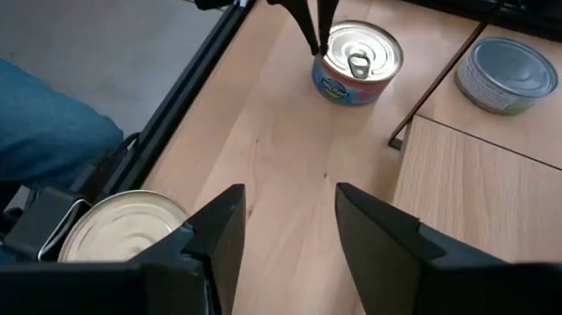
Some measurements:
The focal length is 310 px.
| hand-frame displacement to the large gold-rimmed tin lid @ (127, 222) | left 10 cm, down 6 cm and forward 8 cm |
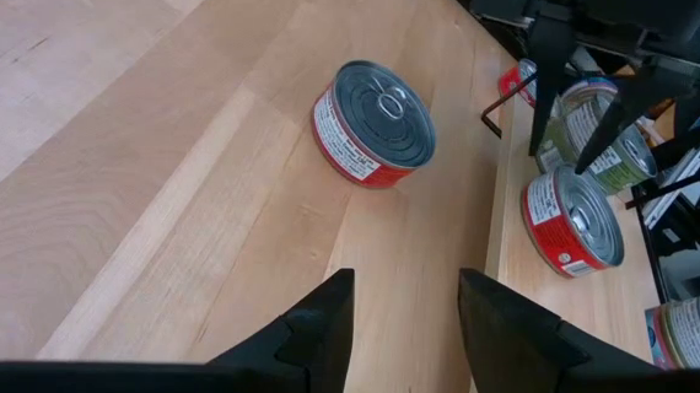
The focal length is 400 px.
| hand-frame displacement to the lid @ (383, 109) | left 0 cm, up 3 cm and forward 18 cm |
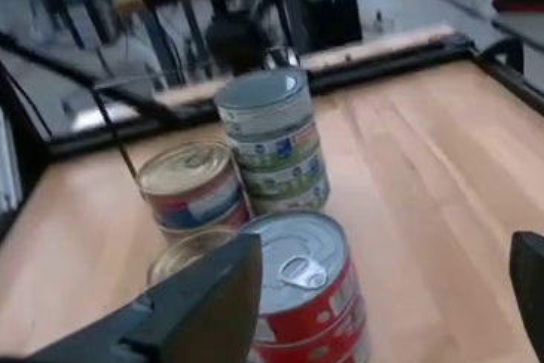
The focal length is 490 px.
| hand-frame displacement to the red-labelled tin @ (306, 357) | left 3 cm, down 16 cm and forward 15 cm |
